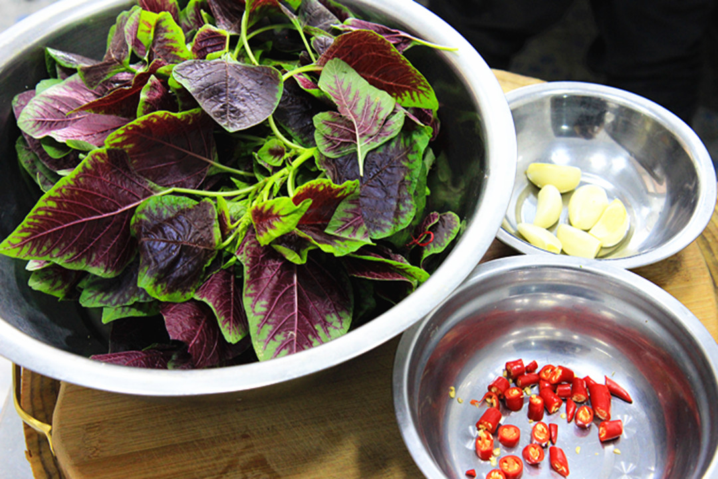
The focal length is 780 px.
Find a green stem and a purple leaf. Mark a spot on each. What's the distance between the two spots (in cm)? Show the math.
Green stem: pixel (244, 37), depth ≈ 45.7 cm
Purple leaf: pixel (292, 300), depth ≈ 41.1 cm
Gap in the image plane ≈ 15.3 cm
Depth gap = 45.7 - 41.1 = 4.6 cm
Total distance = √(gap in the image plane² + depth gap²) = √(15.3² + 4.6²) = 16.0 cm
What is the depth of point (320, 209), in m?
0.412
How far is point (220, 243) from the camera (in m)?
0.420
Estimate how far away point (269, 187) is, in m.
0.421
